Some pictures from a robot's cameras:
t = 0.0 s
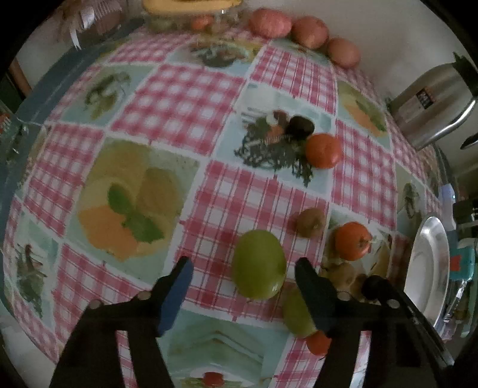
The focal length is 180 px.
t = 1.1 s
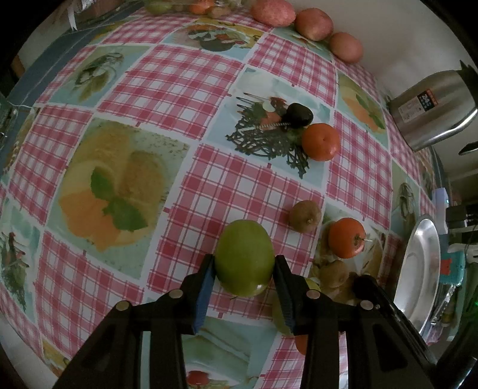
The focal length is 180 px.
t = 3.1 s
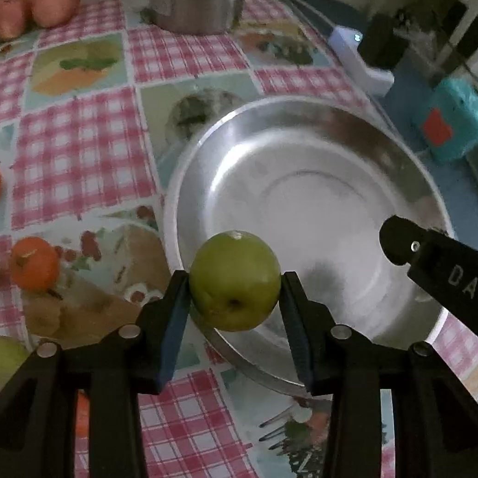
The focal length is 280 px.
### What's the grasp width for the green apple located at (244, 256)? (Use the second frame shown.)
0.037 meters.

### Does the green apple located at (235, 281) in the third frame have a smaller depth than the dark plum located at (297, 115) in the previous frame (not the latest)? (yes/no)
Yes.

